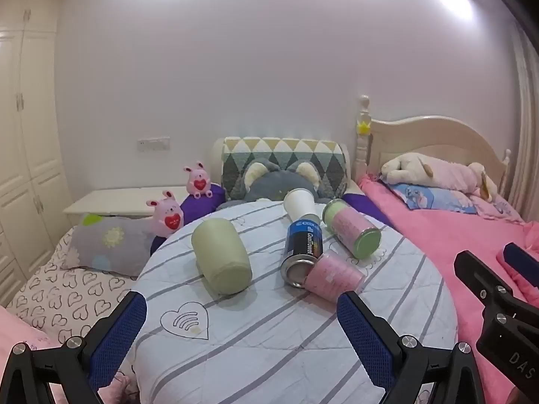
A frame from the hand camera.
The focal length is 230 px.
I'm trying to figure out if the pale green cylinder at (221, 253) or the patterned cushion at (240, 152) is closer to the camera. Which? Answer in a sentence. The pale green cylinder at (221, 253) and the patterned cushion at (240, 152) differ in depth, and the closer of them is the pale green cylinder.
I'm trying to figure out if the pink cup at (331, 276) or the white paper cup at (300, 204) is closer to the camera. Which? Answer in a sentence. The pink cup at (331, 276) and the white paper cup at (300, 204) differ in depth, and the closer of them is the pink cup.
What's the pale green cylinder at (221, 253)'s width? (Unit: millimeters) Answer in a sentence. Width-wise, the pale green cylinder at (221, 253) comes in at 72 mm.
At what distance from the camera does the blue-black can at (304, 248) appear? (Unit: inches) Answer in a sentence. The blue-black can at (304, 248) has a depth from the camera of 12 in.
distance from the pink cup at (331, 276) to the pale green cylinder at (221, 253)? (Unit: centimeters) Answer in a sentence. Taking depth into account, the pink cup at (331, 276) and the pale green cylinder at (221, 253) are 15 cm apart.
